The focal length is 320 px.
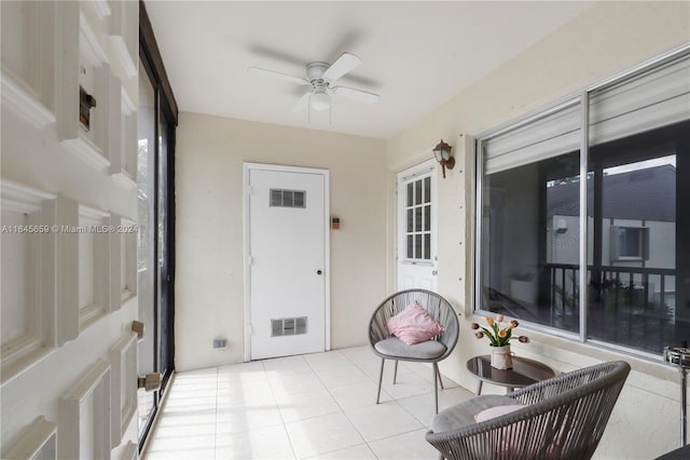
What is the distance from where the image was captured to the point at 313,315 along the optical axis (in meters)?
3.65

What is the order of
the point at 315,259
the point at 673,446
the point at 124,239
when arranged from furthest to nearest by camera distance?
the point at 315,259 → the point at 673,446 → the point at 124,239

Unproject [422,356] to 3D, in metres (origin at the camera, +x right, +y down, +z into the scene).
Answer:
(0.57, 0.93, 2.34)

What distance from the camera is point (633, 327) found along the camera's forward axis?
170 cm

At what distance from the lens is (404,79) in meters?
2.61

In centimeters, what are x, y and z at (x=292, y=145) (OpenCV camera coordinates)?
(-60, -96, 361)

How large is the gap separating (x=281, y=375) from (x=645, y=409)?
2.60 meters

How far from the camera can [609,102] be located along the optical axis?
181 centimetres

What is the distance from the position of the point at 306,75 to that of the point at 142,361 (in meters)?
2.29

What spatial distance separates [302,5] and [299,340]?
310 cm

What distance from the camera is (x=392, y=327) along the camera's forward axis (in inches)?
110

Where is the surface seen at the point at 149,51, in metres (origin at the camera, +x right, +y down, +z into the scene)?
(-1.23, -1.12, 1.99)

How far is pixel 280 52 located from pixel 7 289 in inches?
89.9

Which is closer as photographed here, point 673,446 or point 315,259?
point 673,446

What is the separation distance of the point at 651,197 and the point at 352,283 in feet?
9.20

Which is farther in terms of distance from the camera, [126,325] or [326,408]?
[326,408]

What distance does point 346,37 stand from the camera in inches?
81.5

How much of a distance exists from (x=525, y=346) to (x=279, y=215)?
2.58 m

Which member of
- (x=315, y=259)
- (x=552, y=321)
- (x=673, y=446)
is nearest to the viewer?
(x=673, y=446)

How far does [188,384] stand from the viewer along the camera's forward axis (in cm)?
283

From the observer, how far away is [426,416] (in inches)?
90.9

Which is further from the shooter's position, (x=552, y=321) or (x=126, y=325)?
(x=552, y=321)

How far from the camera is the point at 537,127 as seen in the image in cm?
227
